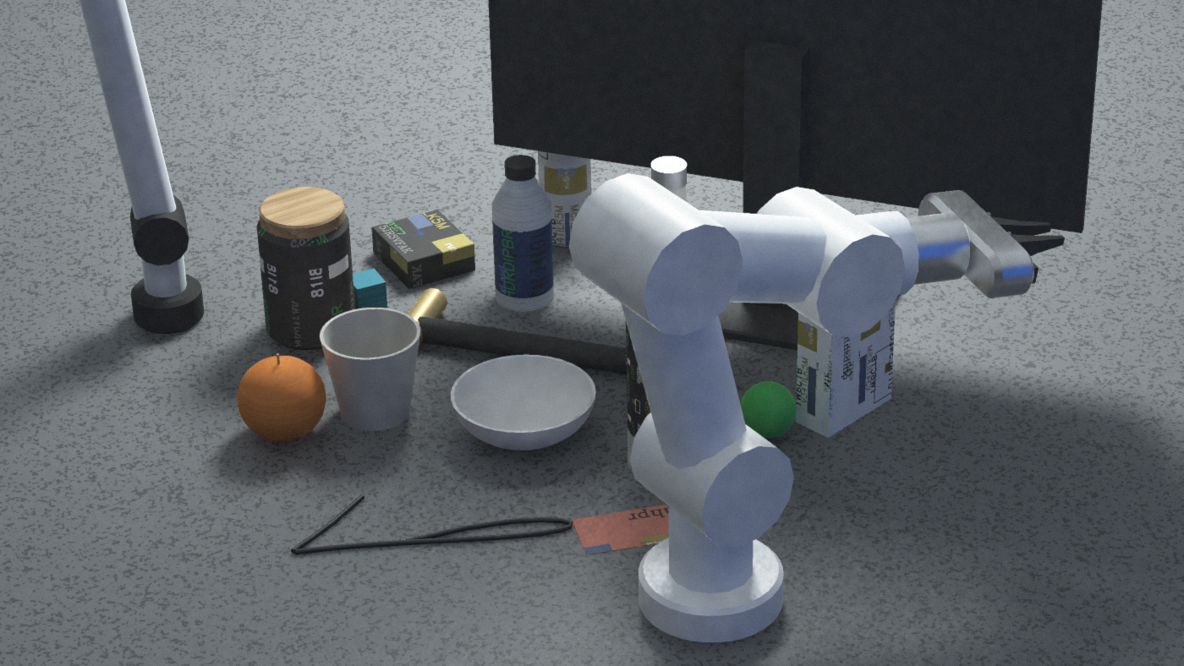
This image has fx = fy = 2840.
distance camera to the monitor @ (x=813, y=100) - 2.65 metres
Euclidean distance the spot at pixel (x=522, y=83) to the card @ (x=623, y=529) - 0.52 metres
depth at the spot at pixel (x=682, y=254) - 2.10 metres
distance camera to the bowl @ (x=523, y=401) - 2.62 metres
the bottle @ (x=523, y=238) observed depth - 2.73 metres
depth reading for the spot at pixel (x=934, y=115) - 2.62 metres
